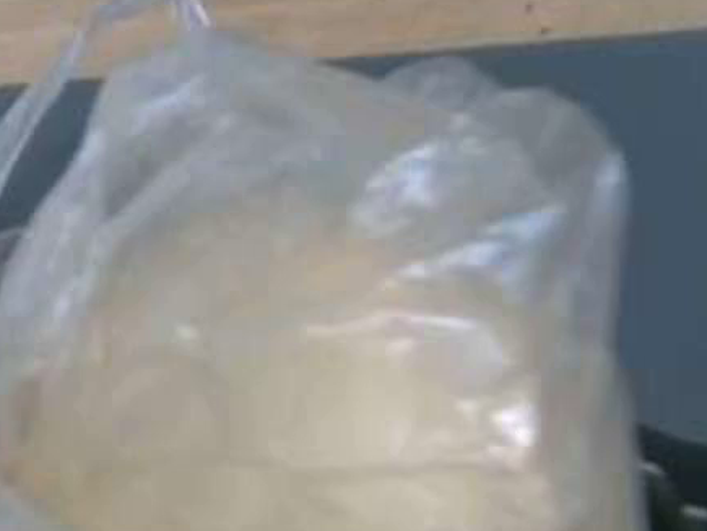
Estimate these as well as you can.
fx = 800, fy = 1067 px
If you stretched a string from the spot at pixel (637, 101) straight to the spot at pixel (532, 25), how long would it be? About 1.7 inches.
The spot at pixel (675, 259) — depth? About 6.8 inches.
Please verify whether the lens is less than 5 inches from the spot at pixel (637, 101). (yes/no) No.
